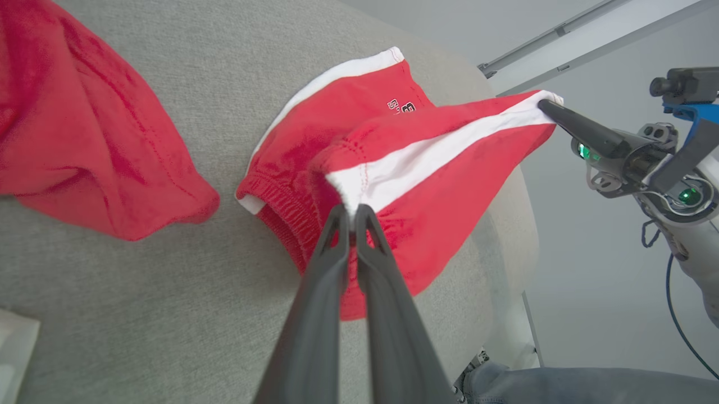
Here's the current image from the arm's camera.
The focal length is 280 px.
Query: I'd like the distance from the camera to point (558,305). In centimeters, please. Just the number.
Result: 103.6
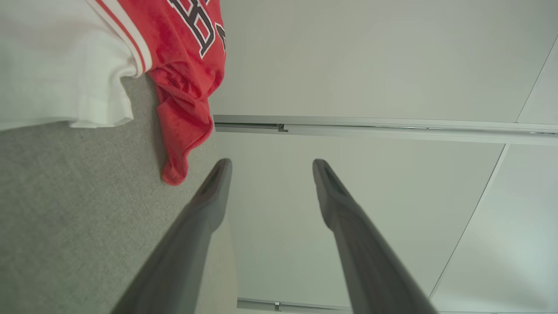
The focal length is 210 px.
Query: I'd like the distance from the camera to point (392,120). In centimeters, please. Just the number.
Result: 71.0
